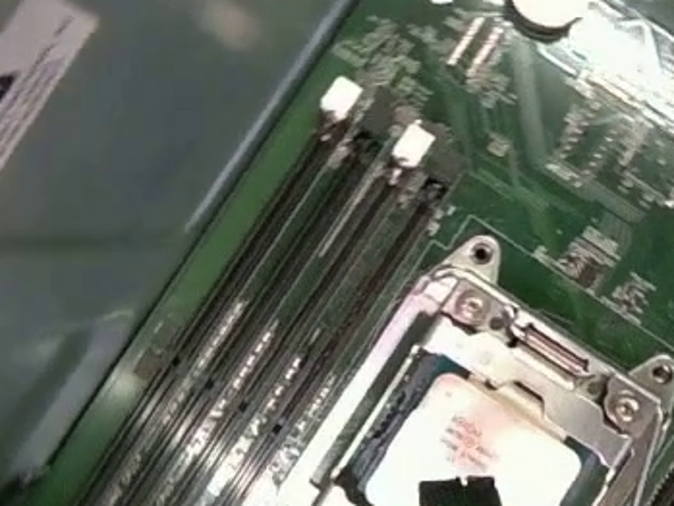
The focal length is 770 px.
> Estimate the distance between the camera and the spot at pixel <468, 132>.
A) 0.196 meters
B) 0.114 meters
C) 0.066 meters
A
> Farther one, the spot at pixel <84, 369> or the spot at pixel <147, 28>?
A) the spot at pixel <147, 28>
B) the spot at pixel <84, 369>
B
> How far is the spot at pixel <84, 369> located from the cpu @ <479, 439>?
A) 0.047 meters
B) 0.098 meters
B
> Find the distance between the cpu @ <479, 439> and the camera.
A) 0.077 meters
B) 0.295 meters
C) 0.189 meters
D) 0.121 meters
C
